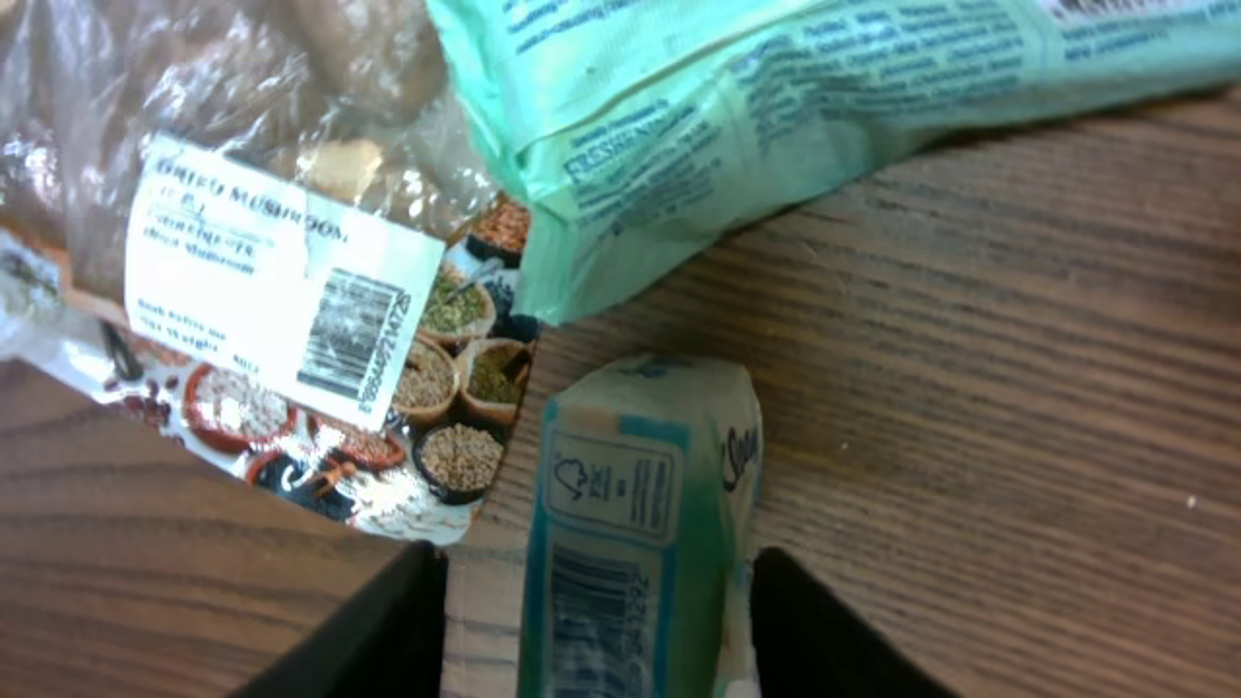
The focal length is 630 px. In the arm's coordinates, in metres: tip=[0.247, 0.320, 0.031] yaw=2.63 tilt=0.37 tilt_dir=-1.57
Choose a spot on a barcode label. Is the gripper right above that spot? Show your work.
Barcode label: pixel (359, 299)
Where the gripper would land: (649, 490)
Error right in the picture ≈ -0.050 m
Error up in the picture ≈ 0.041 m
Picture right, in the arm's axes = (cos(yaw), sin(yaw)) = (cos(2.63), sin(2.63)) = (-0.872, 0.490)
Picture up, in the arm's axes = (-sin(yaw), cos(yaw)) = (-0.490, -0.872)
Move = error right × picture right + error up × picture up = -0.050 × (-0.872, 0.490) + 0.041 × (-0.490, -0.872) = (0.024, -0.060) m
Goal = tip + move = (0.247, 0.320) + (0.024, -0.060) = (0.271, 0.260) m
Distance to move = √(0.024² + (-0.060)²) = 0.065 m
Lined up (within 0.02 m)? 0.065 ≥ 0.02, so no
